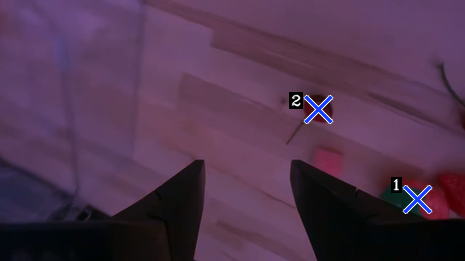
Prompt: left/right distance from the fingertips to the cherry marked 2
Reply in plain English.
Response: Should be 5.4 cm right.

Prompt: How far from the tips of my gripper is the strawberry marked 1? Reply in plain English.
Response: Around 14.2 cm to the strawberry marked 1.

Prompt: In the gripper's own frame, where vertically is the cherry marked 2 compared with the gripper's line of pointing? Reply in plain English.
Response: Nudge it 0.9 cm up.

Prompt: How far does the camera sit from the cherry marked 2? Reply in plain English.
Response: Somewhere near 17.3 cm.

